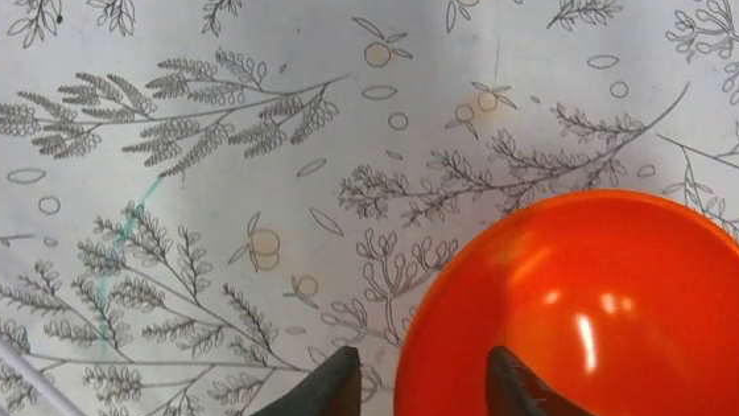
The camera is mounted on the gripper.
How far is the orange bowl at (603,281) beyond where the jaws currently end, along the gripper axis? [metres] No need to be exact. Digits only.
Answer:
0.03
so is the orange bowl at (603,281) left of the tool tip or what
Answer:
no
